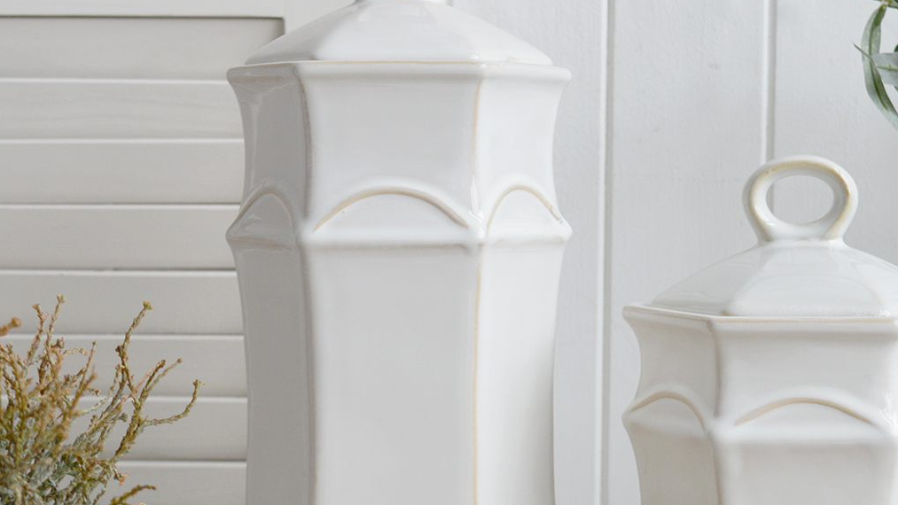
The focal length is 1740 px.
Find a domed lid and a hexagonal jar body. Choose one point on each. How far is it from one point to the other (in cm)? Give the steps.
Domed lid: pixel (397, 13), depth ≈ 74.5 cm
Hexagonal jar body: pixel (397, 344), depth ≈ 72.9 cm
Offset in the image plane ≈ 14.0 cm
Depth offset = 74.5 - 72.9 = 1.6 cm
Straight-line distance = sqrt(offset in the image plane^2 + depth offset^2) = sqrt(14.0^2 + 1.6^2) = 14.1 cm
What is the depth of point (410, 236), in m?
0.721
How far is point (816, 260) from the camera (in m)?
0.733
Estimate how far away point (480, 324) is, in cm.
73.4
